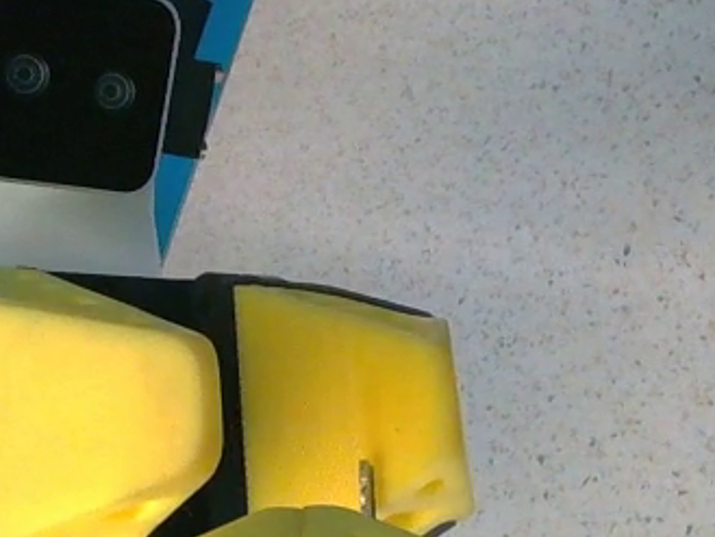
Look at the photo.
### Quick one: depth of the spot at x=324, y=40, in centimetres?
62.0cm

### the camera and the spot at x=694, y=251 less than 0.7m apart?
yes

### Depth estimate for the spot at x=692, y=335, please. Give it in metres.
0.375m

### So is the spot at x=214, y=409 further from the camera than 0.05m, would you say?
yes

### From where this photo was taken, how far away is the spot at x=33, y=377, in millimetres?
94mm

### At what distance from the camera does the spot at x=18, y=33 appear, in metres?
0.157m

